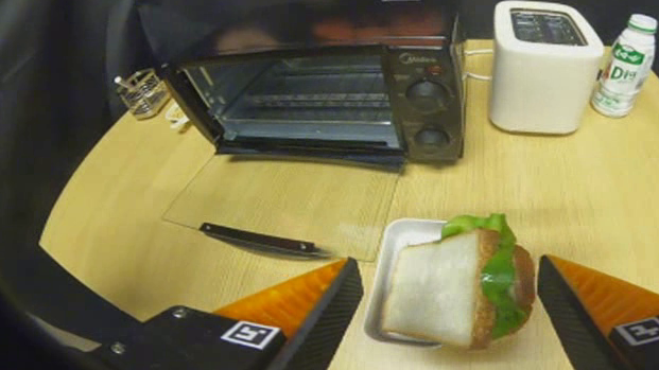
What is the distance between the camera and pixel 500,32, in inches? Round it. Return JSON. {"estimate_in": 12}
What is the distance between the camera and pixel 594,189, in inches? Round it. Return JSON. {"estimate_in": 12}
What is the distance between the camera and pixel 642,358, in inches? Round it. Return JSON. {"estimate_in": 2}
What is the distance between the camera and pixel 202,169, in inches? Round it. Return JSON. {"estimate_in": 21}
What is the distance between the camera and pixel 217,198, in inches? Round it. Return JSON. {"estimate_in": 19}
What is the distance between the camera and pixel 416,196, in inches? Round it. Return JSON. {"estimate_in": 15}
